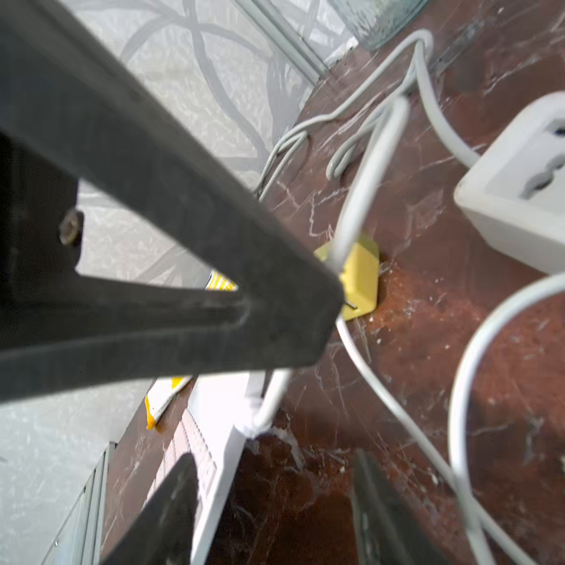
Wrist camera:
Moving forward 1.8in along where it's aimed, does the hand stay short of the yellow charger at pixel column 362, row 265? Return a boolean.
true
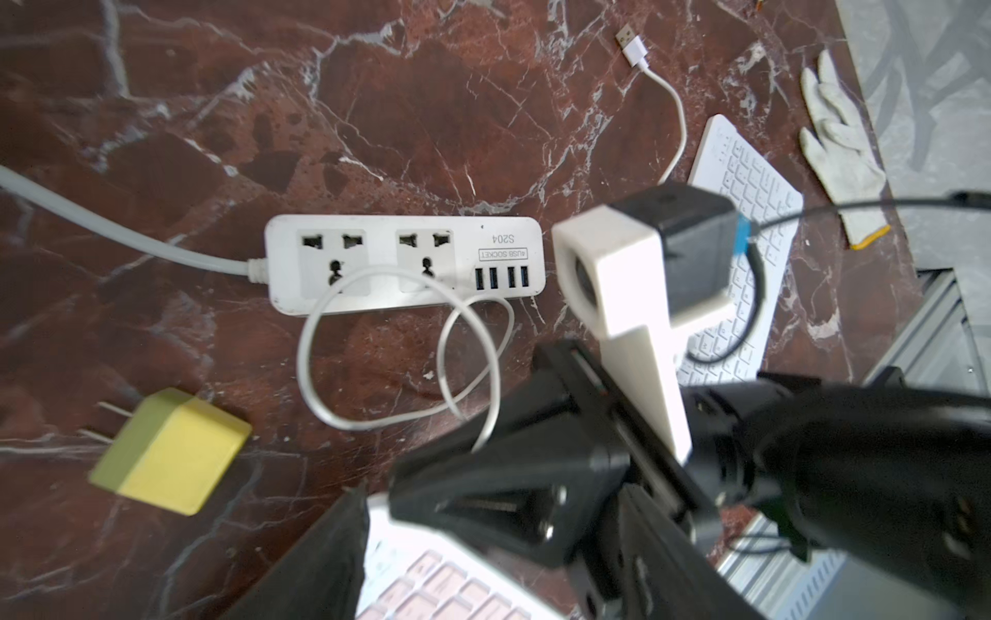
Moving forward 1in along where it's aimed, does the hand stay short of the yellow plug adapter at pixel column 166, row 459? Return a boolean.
true
